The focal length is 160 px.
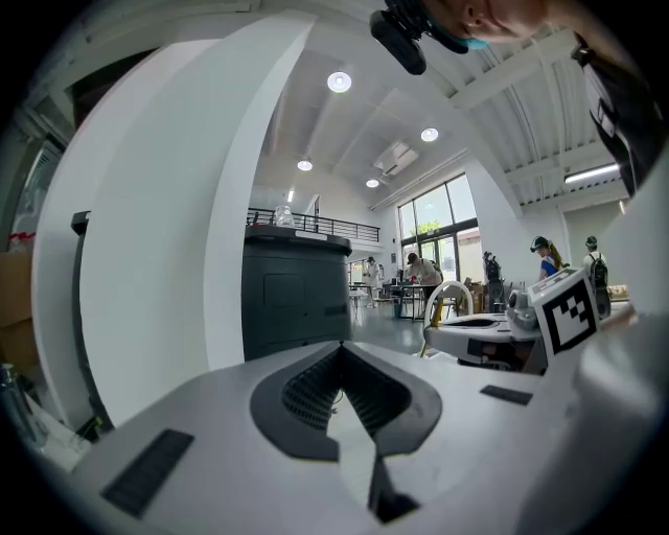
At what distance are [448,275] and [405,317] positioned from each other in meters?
2.46

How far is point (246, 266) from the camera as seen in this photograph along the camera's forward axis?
50.8 cm

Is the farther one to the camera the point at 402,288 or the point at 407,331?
the point at 402,288

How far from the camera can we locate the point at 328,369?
0.09m

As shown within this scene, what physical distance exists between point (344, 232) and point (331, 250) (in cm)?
546.2

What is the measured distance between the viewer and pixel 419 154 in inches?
163.32

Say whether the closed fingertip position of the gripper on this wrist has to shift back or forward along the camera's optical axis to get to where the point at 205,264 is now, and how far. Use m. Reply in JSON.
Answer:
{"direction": "forward", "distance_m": 0.026}

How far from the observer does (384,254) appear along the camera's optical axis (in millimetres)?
6488

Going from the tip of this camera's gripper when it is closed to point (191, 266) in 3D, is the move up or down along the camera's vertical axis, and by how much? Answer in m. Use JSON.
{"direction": "up", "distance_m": 0.053}

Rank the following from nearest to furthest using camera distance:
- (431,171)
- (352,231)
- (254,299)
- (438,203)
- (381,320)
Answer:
(254,299)
(381,320)
(431,171)
(438,203)
(352,231)

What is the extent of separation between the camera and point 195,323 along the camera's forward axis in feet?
0.41

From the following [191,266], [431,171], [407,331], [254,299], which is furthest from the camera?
[431,171]

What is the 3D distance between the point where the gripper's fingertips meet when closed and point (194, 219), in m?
0.19

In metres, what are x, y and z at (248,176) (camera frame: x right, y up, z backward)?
(-0.201, 0.203, -0.298)

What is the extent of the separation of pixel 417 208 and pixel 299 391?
658.3 centimetres

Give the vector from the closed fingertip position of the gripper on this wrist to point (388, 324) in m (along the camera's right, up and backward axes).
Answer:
(0.984, -1.095, -2.812)

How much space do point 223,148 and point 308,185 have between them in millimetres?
5961

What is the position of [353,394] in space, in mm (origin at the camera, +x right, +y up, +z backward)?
(10, -84, -86)

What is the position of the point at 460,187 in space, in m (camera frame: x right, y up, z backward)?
(3.779, 2.435, -3.843)

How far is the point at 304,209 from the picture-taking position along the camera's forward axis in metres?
5.66

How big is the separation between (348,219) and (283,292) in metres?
5.86

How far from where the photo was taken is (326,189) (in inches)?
221.56

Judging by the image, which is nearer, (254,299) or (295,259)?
(254,299)

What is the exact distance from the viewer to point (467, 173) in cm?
337.8

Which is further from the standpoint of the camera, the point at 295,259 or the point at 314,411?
the point at 295,259

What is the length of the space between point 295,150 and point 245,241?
551.0 centimetres

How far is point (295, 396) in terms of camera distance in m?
0.06
